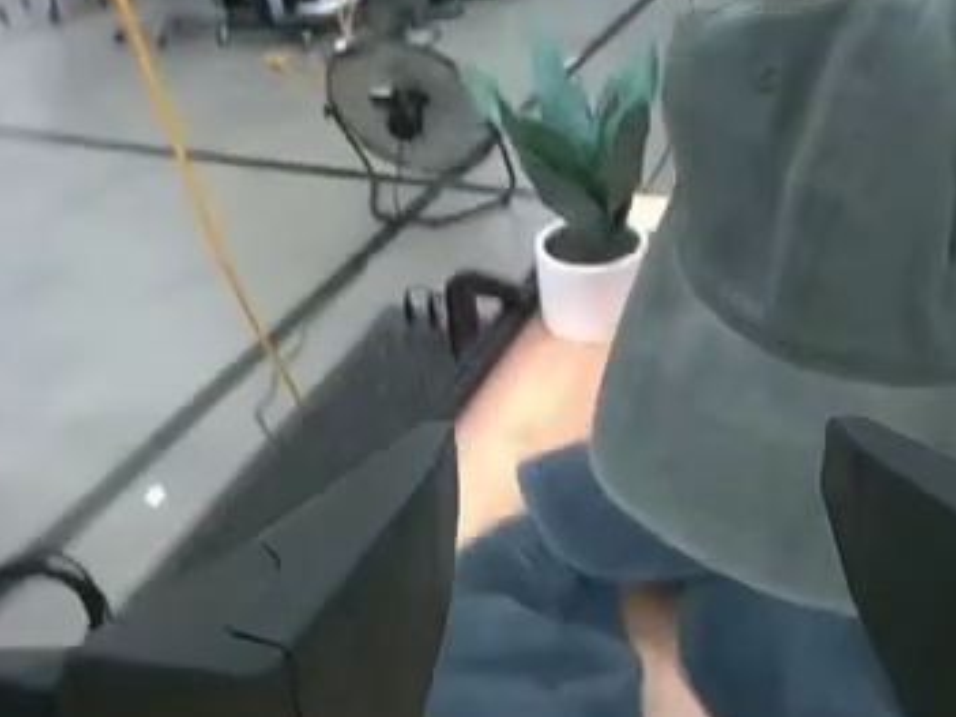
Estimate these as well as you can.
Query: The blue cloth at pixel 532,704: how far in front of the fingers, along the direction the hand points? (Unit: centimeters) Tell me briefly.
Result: 21.3 centimetres from the fingertips.
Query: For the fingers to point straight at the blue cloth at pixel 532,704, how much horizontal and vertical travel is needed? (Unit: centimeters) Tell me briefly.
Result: Shift 1.9 centimetres to the left and 25.3 centimetres down.
